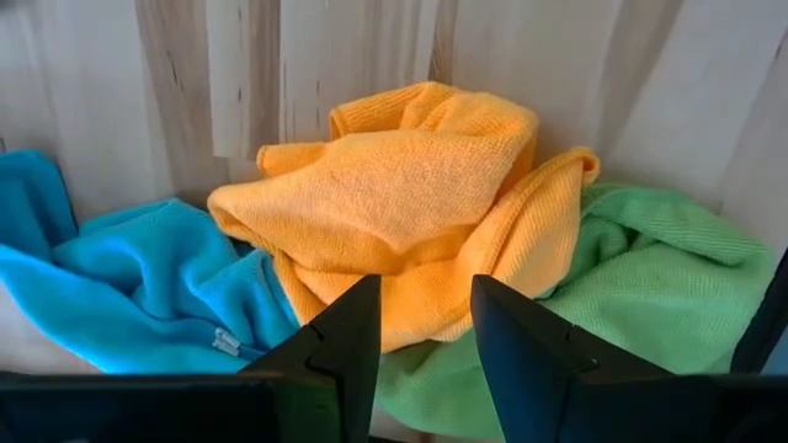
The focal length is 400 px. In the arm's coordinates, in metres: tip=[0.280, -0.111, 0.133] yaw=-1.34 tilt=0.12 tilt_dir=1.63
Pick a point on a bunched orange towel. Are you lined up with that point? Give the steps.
Bunched orange towel: pixel (394, 209)
Going straight down, the gripper lands at: (440, 204)
Gap right in the picture ≈ -0.024 m
Gap up in the picture ≈ -0.005 m
Picture right, in the arm's axes = (cos(yaw), sin(yaw)) = (cos(-1.34), sin(-1.34)) = (0.229, -0.973)
Picture up, in the arm's axes = (-sin(yaw), cos(yaw)) = (0.973, 0.229)
Move = gap right · picture right + gap up · picture up = -0.024 · (0.229, -0.973) + (-0.005) · (0.973, 0.229) = (-0.010, 0.022) m
Goal = tip + move = (0.280, -0.111) + (-0.010, 0.022) = (0.270, -0.089) m
Length of the move = √((-0.010)² + 0.022²) = 0.024 m
Lined up (within 0.02 m)? 0.024 ≥ 0.02, so no
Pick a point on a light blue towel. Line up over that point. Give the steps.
Light blue towel: pixel (137, 277)
Going straight down, the gripper lands at: (440, 204)
Gap right in the picture ≈ -0.200 m
Gap up in the picture ≈ -0.064 m
Picture right, in the arm's axes = (cos(yaw), sin(yaw)) = (cos(-1.34), sin(-1.34)) = (0.229, -0.973)
Picture up, in the arm's axes = (-sin(yaw), cos(yaw)) = (0.973, 0.229)
Move = gap right · picture right + gap up · picture up = -0.200 · (0.229, -0.973) + (-0.064) · (0.973, 0.229) = (-0.108, 0.180) m
Goal = tip + move = (0.280, -0.111) + (-0.108, 0.180) = (0.172, 0.069) m
Length of the move = √((-0.108)² + 0.180²) = 0.210 m
Lined up before the move (within 0.02 m)? 0.210 ≥ 0.02, so no
